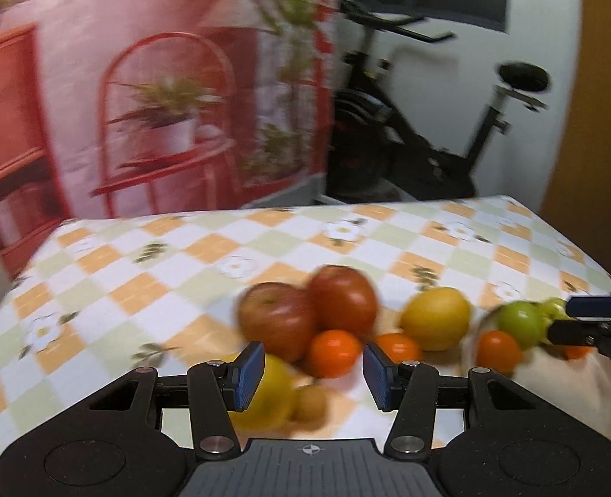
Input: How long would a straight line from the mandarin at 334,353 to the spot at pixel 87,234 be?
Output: Close to 42.5 cm.
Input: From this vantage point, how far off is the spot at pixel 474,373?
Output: That's 8.9 cm.
